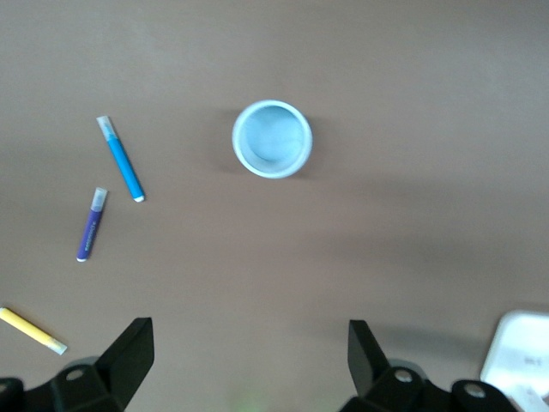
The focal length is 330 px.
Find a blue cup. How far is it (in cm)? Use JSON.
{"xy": [272, 139], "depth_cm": 48.3}
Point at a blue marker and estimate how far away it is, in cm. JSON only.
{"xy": [121, 159], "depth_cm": 49.2}
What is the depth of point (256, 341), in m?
0.589
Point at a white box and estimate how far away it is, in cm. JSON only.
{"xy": [523, 352], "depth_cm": 55.7}
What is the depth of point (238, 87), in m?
0.467
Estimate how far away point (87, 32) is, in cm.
45.2
